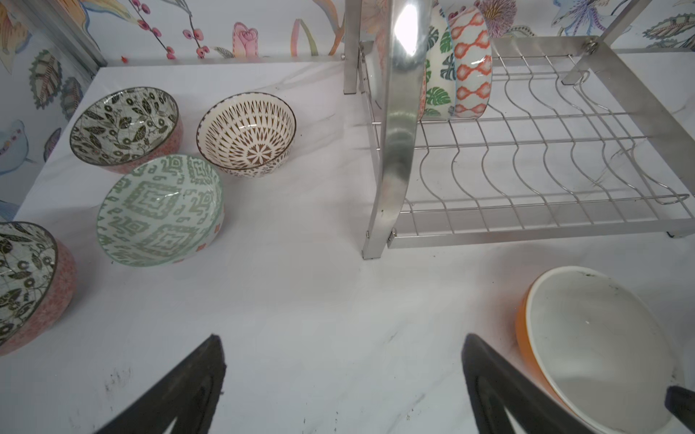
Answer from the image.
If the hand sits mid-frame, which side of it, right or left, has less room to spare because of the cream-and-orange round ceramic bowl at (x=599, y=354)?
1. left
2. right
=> 2. right
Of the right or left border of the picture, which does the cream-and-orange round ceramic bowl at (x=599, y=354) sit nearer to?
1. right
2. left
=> 1. right
